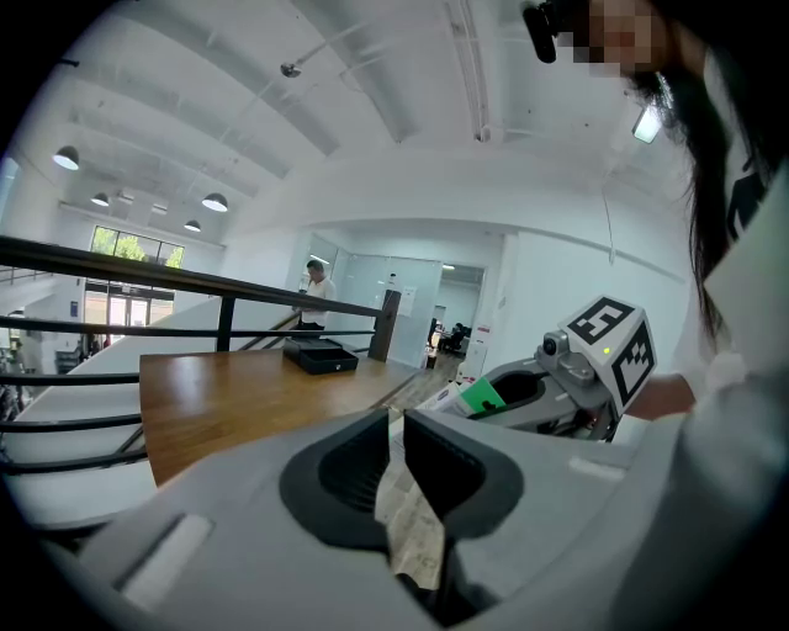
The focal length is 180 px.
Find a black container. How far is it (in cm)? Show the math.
Position in the image: (316, 355)
Edge pixels: (286, 356), (356, 356)
Apparent size = 356 − 286 = 70 px
Physical size ≈ 31.5 cm
Distance from the camera = focal length × physical size / apparent size = 180 × 31.5 / 70 = 81.0 cm
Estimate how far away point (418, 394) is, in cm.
241.7
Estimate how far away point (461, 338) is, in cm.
468.9
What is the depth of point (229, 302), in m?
0.625
